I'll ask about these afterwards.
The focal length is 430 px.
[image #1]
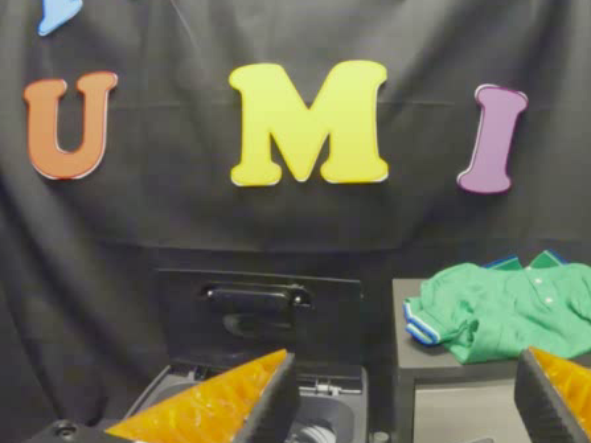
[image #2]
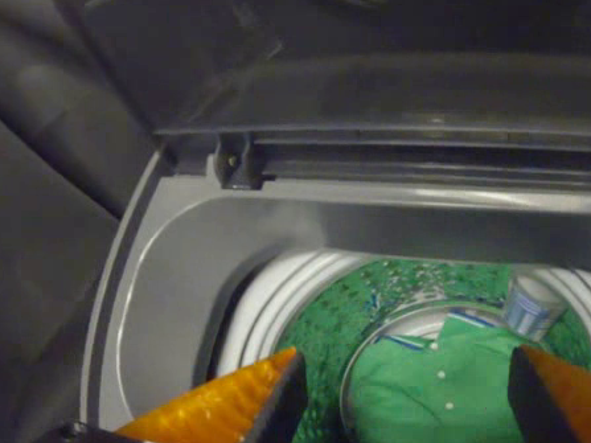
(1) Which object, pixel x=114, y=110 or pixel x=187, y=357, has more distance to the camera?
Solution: Pixel x=114, y=110 lies farther out.
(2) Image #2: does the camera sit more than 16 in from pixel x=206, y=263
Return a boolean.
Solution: False
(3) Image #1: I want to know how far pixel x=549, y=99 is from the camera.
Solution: Somewhere near 33.8 in.
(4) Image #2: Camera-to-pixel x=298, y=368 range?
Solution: The depth is 5.7 in.
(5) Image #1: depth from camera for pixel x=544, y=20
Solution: Pixel x=544, y=20 sits about 32.3 in away.
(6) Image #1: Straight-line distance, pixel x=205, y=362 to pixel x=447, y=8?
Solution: It's about 41.0 in.
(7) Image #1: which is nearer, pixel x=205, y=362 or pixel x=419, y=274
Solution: The nearer one is pixel x=205, y=362.
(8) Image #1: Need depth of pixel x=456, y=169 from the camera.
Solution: About 36.7 in from the camera.
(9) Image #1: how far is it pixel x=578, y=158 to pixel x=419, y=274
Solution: 20.5 in or so.
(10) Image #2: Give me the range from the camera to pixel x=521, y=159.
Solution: 7.1 in.
